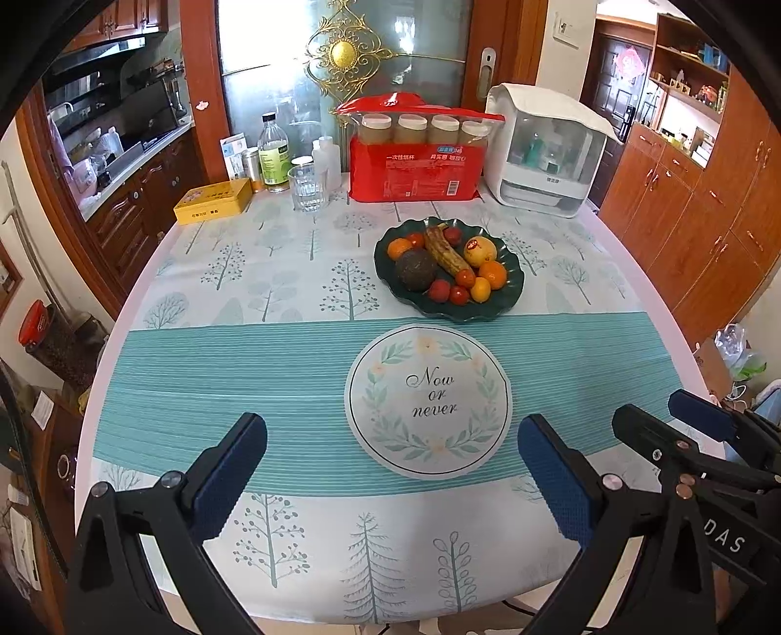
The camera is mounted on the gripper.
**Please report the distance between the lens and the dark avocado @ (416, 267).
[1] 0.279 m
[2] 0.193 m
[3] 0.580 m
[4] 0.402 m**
4

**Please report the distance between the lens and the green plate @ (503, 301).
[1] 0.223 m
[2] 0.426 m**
2

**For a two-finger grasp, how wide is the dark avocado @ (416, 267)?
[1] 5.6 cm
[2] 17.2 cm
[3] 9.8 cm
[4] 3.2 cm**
1

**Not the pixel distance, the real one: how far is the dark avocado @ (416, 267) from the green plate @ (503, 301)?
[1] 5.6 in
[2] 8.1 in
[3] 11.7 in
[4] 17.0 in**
1

